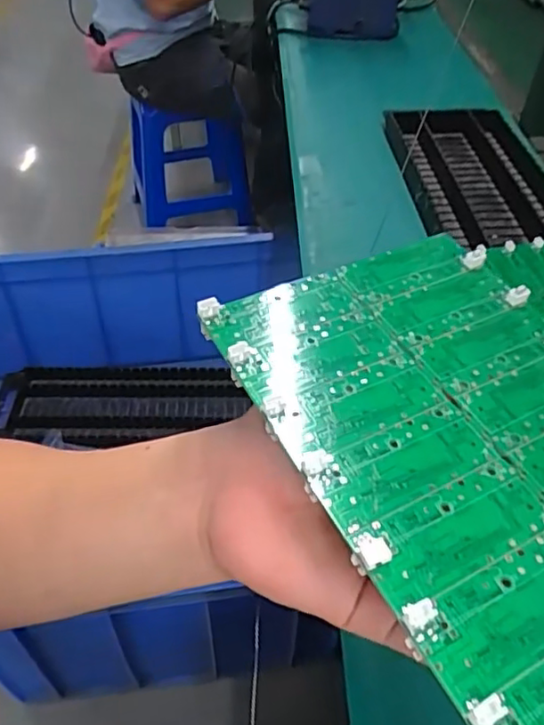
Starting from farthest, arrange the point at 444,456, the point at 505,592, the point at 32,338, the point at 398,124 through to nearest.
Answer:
the point at 32,338 → the point at 398,124 → the point at 444,456 → the point at 505,592

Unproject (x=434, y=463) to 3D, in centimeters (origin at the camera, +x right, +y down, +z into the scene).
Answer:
(5.6, 3.5, 21.9)

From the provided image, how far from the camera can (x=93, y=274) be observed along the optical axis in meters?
0.881

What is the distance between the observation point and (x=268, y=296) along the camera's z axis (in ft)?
0.872

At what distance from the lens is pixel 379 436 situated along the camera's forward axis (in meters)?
0.224

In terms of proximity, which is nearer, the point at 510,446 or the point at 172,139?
the point at 510,446

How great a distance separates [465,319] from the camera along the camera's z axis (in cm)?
26.7

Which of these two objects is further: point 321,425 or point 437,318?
point 437,318

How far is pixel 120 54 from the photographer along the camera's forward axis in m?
1.489

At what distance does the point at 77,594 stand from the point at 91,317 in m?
0.693

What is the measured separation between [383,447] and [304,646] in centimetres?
94.1

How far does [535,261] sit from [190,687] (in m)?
0.881

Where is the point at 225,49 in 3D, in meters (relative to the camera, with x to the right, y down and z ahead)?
(-0.111, -0.748, 1.437)

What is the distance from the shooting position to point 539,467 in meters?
0.222

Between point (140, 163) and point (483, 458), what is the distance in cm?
178.9

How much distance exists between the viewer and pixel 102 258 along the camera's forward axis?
0.865 m

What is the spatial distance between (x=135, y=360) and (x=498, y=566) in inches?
33.83

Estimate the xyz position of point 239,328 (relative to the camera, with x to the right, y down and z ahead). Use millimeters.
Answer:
(-13, -14, 253)

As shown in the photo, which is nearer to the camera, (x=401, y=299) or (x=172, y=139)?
(x=401, y=299)

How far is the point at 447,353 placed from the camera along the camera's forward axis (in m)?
0.253

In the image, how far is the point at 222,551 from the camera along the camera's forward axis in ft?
0.770

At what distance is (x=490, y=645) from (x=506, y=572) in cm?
2.4

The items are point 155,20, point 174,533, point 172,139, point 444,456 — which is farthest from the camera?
point 172,139
